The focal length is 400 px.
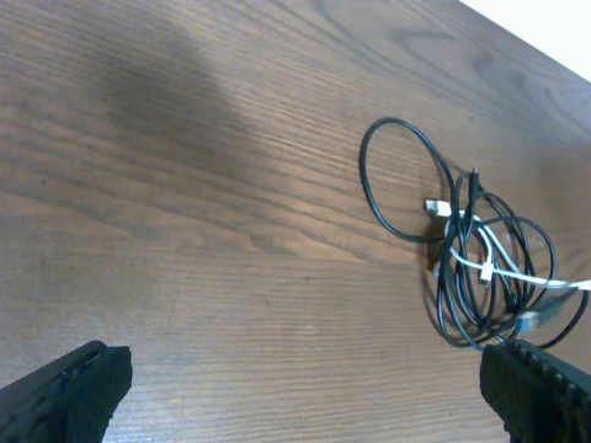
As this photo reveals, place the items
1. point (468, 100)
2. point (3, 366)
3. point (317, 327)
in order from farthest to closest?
point (468, 100) > point (317, 327) > point (3, 366)

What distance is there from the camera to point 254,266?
11.30 inches

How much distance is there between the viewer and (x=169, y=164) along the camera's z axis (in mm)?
272

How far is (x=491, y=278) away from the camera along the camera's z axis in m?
0.41

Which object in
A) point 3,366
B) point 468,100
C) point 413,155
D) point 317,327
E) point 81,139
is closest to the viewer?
point 3,366

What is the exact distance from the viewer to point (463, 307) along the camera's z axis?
1.246ft

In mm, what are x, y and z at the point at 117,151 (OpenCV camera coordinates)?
(-113, -44, 256)

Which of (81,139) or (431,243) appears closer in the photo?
(81,139)

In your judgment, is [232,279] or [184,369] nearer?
[184,369]

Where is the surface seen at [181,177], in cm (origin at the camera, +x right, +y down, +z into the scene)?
(-7.7, -3.0, 27.4)

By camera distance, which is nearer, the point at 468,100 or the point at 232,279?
the point at 232,279

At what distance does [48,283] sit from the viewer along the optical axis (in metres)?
0.22

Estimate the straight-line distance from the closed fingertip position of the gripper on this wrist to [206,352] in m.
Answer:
0.18

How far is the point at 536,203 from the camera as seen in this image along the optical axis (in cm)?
49.5

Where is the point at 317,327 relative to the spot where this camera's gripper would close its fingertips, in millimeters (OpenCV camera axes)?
(15, 46, 206)

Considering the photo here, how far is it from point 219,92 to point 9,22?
0.13 meters

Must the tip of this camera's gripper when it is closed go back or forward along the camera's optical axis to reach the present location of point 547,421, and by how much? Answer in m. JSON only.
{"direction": "back", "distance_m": 0.020}

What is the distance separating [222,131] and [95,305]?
145 millimetres

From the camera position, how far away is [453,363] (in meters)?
0.36

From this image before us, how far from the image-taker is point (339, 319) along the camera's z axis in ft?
1.03

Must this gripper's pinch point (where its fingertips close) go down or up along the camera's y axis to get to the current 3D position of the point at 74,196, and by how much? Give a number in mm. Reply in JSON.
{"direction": "up", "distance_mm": 49}

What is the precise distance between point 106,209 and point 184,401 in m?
0.13

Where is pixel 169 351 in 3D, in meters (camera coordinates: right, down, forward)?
(-0.077, 0.080, 0.247)

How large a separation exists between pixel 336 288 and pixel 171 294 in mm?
128

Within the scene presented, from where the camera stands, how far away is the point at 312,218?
32.0cm

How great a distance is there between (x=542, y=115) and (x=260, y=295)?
505 millimetres

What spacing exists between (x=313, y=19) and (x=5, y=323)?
13.06 inches
